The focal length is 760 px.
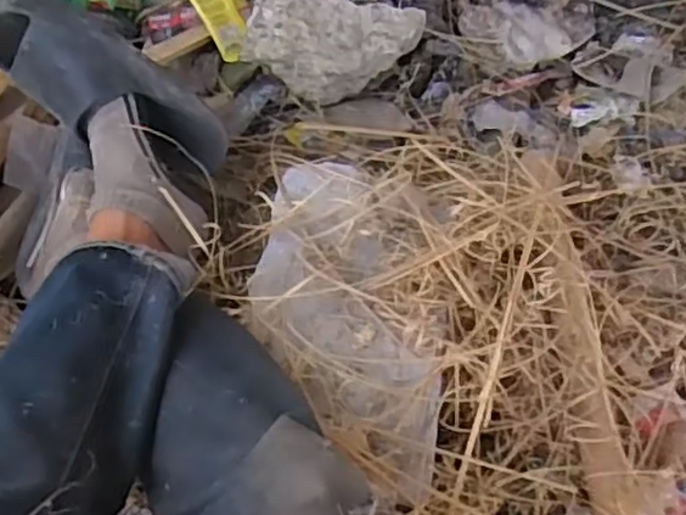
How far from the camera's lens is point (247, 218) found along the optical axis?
883mm

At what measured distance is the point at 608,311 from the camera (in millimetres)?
800

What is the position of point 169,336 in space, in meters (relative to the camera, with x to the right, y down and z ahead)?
(-0.144, 0.066, 0.634)

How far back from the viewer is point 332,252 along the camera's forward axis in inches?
30.28

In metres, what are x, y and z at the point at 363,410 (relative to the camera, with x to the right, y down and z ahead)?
(0.018, 0.137, 0.688)

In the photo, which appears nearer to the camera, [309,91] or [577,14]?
[309,91]

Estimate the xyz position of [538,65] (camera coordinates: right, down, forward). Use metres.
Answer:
(0.278, -0.274, 1.089)

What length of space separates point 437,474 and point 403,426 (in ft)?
0.218

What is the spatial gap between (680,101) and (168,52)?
712 mm

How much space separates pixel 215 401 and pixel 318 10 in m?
0.631

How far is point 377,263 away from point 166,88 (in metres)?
0.286

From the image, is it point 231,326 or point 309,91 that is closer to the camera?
point 231,326

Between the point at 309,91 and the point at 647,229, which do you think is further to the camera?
the point at 309,91

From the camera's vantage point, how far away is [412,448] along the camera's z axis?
0.679 metres

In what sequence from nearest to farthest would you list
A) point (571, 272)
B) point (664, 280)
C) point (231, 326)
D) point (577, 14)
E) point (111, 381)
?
point (111, 381)
point (231, 326)
point (571, 272)
point (664, 280)
point (577, 14)

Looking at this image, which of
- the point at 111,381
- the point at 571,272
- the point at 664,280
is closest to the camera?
the point at 111,381

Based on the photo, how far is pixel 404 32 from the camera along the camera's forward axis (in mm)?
1038

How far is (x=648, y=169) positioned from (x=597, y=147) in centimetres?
6.9

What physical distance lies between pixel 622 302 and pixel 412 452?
295 mm

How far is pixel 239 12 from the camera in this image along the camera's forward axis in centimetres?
105.9

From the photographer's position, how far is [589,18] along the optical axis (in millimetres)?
1158

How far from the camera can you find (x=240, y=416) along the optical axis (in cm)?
57.6

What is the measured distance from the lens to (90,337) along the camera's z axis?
2.033 ft
